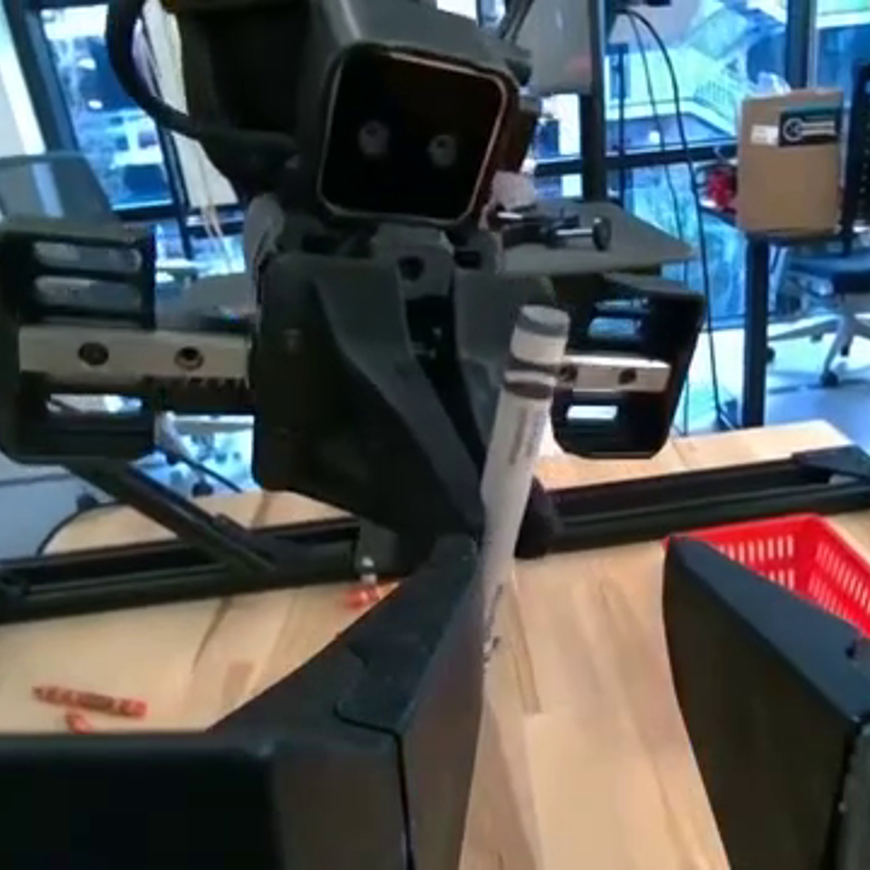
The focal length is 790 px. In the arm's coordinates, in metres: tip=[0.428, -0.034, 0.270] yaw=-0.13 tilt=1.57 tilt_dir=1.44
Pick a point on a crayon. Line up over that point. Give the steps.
Crayon: at (518, 436)
Going straight down, the gripper lands: below the picture
Offset right in the picture ~ -0.009 m
Offset up in the picture ~ 0.027 m
Picture right, in the arm's axes = (cos(yaw), sin(yaw)) = (cos(-0.13), sin(-0.13)) = (0.992, -0.130)
Picture up, in the arm's axes = (-sin(yaw), cos(yaw)) = (0.130, 0.992)
Move = offset right * picture right + offset up * picture up = -0.009 * (0.992, -0.130) + 0.027 * (0.130, 0.992) = (-0.005, 0.028) m
New position = tip + move = (0.428, -0.034) + (-0.005, 0.028) = (0.423, -0.006) m
Length of the move = sqrt((-0.005)**2 + 0.028**2) = 0.028 m
Lined up before the move (within 0.02 m)? 0.028 >= 0.02, so no
